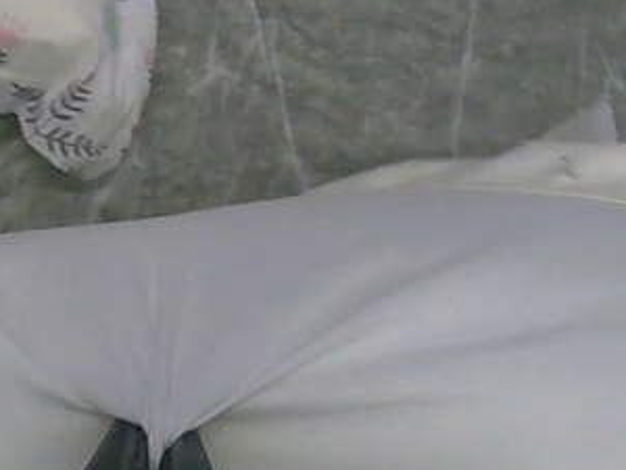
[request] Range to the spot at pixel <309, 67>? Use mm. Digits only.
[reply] 587
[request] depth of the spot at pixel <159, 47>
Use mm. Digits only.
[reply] 532
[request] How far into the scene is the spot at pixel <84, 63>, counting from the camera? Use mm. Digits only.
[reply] 423
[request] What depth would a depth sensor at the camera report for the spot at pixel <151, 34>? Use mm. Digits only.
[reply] 472
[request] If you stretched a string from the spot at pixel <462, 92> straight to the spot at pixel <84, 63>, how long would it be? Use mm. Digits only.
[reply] 323
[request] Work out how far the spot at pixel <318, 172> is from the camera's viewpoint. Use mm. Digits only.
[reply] 567
